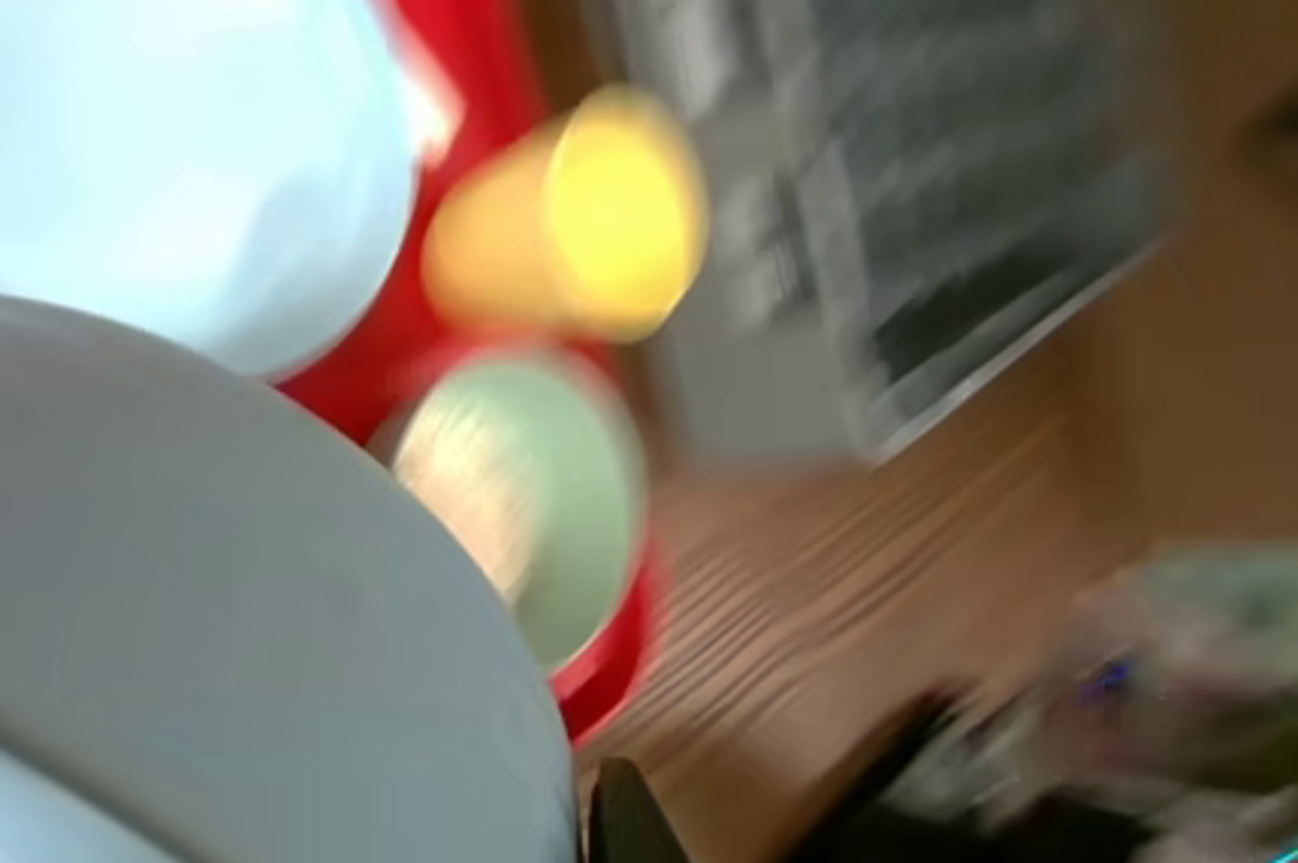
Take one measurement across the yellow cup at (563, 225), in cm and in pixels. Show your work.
Physical size: about 7.5 cm
Edge pixels: (513, 150), (637, 335)
Size in the image = sqrt((637 - 513)^2 + (335 - 150)^2) = 223 px
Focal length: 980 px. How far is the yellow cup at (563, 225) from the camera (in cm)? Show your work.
Distance from the camera = focal length * physical size / size in the image = 980 * 7.5 / 223 = 33.0 cm
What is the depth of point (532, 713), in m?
0.083
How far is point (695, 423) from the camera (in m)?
0.482
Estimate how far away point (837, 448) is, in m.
0.438
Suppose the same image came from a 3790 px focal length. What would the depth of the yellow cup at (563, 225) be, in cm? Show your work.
Distance from the camera = focal length * physical size / size in the image = 3790 * 7.5 / 223 = 127.5 cm
